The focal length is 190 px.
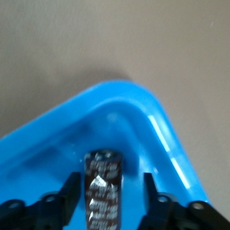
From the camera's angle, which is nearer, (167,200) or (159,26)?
(167,200)

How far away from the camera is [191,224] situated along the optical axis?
9.9 centimetres

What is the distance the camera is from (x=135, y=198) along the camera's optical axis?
16.5 centimetres

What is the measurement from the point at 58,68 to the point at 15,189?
9.9 cm

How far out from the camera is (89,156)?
13.7 centimetres

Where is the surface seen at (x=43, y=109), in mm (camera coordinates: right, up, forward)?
(-54, 4, 147)

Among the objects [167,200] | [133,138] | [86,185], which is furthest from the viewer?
[133,138]

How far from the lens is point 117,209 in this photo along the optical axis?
137 mm

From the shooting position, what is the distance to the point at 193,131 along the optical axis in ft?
0.54

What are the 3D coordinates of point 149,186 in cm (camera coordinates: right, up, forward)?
(2.5, -5.1, 13.3)

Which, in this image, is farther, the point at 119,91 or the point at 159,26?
the point at 159,26

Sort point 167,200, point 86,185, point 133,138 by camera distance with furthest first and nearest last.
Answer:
point 133,138
point 86,185
point 167,200

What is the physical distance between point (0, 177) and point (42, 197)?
4.8cm

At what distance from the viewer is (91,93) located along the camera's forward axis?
0.12m

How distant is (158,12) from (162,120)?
0.09 metres

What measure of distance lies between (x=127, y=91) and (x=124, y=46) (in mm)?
48

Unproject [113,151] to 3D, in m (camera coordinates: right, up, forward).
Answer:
(-0.001, -0.028, 0.147)

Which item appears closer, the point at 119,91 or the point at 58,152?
the point at 119,91

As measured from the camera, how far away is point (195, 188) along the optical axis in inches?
5.44

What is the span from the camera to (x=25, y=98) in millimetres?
144

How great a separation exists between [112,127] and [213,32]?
11.5 centimetres

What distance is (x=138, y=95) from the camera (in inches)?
4.72

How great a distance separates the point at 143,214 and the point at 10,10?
0.19m
